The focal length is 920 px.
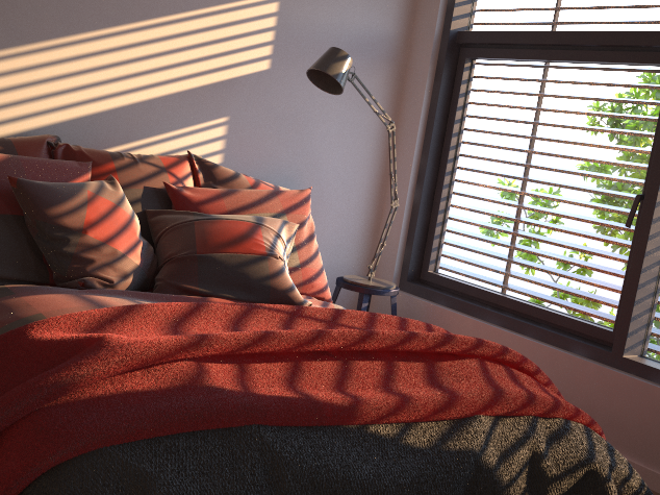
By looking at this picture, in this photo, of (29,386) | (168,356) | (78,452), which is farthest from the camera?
(168,356)

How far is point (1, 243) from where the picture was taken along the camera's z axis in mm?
3347

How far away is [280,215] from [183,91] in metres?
0.84

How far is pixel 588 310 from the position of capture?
4.31 metres

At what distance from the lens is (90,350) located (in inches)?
94.7

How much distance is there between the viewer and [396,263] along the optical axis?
5.19 meters

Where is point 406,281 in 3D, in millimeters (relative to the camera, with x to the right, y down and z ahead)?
(428, 194, 5182)

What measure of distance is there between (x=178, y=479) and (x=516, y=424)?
1.22 meters

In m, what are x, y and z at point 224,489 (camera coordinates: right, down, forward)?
(-0.25, 0.58, 2.19)

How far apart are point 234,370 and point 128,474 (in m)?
0.52

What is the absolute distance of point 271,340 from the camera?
102 inches

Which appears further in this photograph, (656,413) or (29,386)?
(656,413)

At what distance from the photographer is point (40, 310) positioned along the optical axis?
9.66ft

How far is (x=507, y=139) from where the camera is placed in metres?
4.79

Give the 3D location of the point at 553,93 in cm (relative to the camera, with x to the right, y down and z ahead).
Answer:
(109, -75, 457)

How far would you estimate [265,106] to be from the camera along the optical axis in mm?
4744

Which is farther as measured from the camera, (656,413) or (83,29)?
(83,29)

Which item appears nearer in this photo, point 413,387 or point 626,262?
point 413,387

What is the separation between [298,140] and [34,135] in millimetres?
1450

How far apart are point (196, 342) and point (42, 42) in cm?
217

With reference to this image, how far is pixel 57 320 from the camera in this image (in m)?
2.64

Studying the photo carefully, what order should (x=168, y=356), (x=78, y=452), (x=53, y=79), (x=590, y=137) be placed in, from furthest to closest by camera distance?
(x=590, y=137) → (x=53, y=79) → (x=168, y=356) → (x=78, y=452)

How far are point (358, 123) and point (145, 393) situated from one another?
3.04 m
